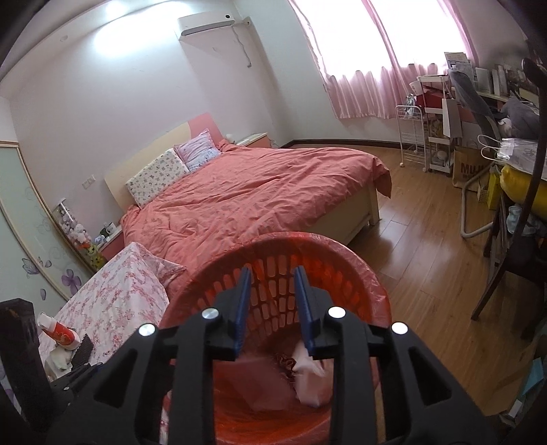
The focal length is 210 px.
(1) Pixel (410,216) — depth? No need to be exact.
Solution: I'd say 115 cm.
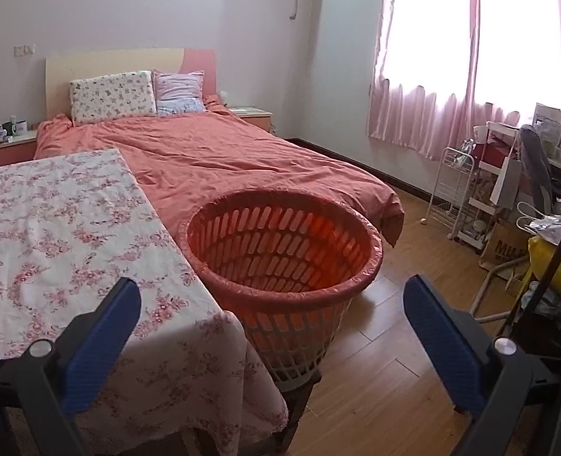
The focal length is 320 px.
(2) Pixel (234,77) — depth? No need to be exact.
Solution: I'd say 283 cm.
